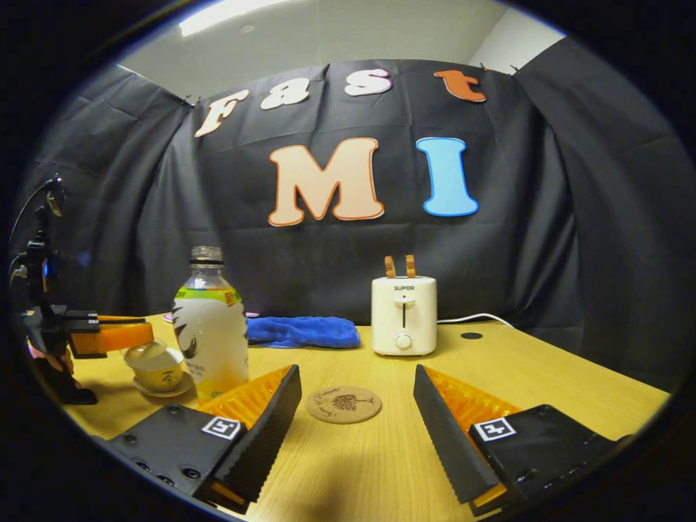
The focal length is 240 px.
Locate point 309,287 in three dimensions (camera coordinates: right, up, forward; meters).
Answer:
(-0.142, -0.109, 0.860)

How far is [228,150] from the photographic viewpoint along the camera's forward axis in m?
0.92

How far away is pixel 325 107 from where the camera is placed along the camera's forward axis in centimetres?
82.9

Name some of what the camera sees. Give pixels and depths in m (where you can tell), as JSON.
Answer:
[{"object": "bottle", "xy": [211, 327], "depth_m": 0.154}, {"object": "cup", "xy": [159, 372]}, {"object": "coaster", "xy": [342, 404], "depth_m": 0.260}]

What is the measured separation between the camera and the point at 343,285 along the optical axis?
2.750 ft

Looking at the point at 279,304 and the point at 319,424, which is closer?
the point at 319,424

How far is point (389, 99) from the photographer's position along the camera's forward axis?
797mm

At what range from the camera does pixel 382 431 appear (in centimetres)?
19.8

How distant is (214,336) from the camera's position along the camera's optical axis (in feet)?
0.51

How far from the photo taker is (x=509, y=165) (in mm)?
714

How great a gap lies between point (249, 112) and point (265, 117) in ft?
0.50

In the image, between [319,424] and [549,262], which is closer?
[319,424]

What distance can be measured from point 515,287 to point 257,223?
1.03 meters

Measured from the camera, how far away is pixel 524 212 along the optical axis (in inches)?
28.03

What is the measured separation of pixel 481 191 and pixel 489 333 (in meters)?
0.57

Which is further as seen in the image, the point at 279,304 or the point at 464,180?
the point at 279,304

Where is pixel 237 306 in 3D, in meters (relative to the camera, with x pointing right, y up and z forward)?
(-0.095, -0.043, 0.184)

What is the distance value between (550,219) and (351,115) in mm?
926
